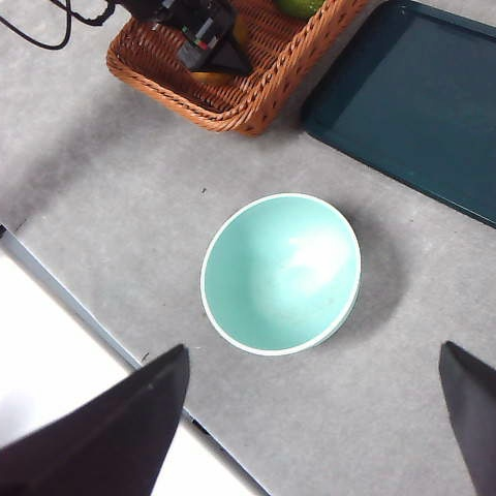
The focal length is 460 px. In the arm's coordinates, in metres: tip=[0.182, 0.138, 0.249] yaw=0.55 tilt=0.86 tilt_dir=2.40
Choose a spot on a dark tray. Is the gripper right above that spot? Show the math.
Dark tray: at (482, 125)
Spot straight below the gripper: (415, 427)
Gap right in the image ≈ 0.075 m
Gap up in the image ≈ 0.228 m
Image right, in the arm's axes = (cos(yaw), sin(yaw)) = (cos(0.55), sin(0.55)) = (0.853, 0.523)
Image up, in the arm's axes = (-sin(yaw), cos(yaw)) = (-0.523, 0.853)
Move = gap right × image right + gap up × image up = 0.075 × (0.853, 0.523) + 0.228 × (-0.523, 0.853) = (-0.055, 0.234) m
New position = tip + move = (0.182, 0.138) + (-0.055, 0.234) = (0.127, 0.372) m
Length of the move = √((-0.055)² + 0.234²) = 0.240 m
Lined up (within 0.02 m)? 0.240 ≥ 0.02, so no
